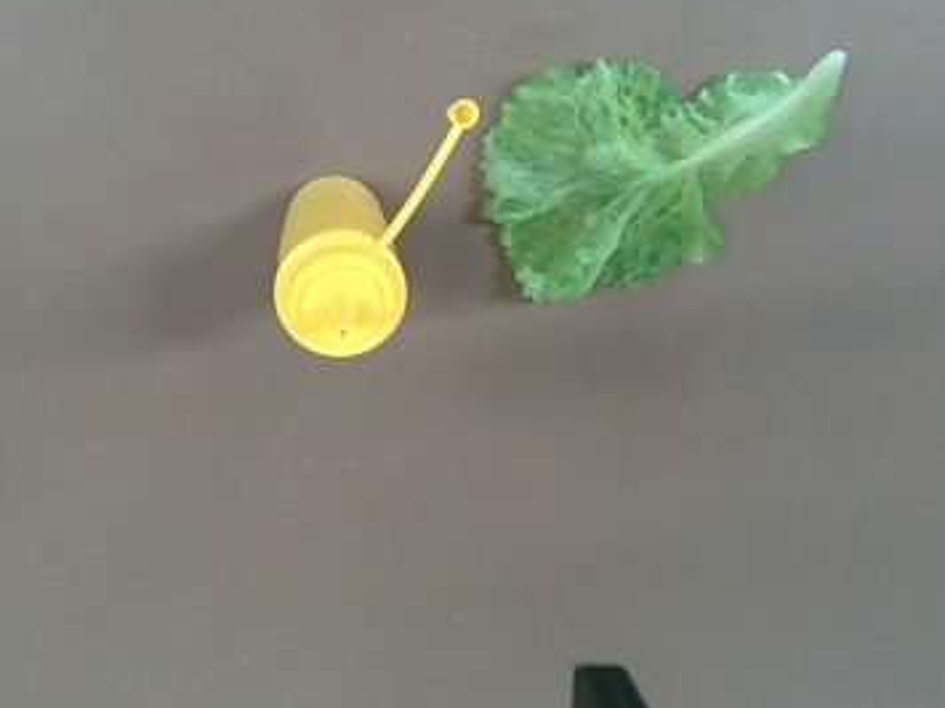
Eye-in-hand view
### Is the lettuce seen at (602,163)'s center x pixel coordinate less than the yellow squeeze bottle seen at (336,267)'s?
A) yes B) no
B) no

### If a divider is placed between the lettuce seen at (602,163) and the yellow squeeze bottle seen at (336,267), on which side of it in the image does the yellow squeeze bottle seen at (336,267) end up, left or right?
A) left B) right
A) left

